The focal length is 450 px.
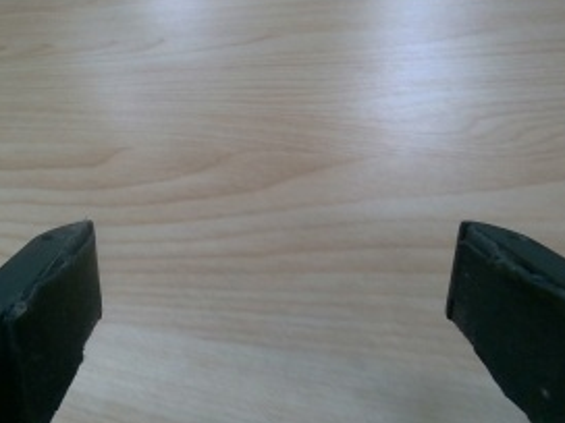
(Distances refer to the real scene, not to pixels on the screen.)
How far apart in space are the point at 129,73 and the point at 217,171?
10.2cm

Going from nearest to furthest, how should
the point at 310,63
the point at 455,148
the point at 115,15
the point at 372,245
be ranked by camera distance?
the point at 372,245 < the point at 455,148 < the point at 310,63 < the point at 115,15

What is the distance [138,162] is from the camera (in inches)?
7.74

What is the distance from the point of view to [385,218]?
16.3 cm

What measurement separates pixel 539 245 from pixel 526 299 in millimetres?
14

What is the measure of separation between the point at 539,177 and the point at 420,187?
4.1 centimetres

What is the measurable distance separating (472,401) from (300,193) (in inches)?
3.49

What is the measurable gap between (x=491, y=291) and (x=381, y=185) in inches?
3.61

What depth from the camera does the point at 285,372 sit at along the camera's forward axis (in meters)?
0.13

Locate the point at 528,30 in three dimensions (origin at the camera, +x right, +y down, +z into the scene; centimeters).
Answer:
(11.8, -8.8, 23.2)

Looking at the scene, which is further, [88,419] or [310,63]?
[310,63]

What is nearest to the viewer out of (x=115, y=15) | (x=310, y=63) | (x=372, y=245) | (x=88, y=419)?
(x=88, y=419)

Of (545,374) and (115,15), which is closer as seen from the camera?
(545,374)

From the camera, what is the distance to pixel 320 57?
0.24 meters

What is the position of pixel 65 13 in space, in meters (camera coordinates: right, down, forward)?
(-0.156, -0.143, 0.312)

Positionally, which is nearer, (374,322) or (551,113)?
(374,322)

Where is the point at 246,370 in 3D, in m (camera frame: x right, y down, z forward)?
(-0.011, 0.047, 0.131)

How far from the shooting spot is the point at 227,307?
0.14 metres

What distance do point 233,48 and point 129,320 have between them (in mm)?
167

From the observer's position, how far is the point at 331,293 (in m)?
0.15

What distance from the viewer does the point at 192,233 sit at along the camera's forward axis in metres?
0.17

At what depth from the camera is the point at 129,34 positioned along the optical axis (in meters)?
0.28

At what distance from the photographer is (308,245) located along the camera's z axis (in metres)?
0.16
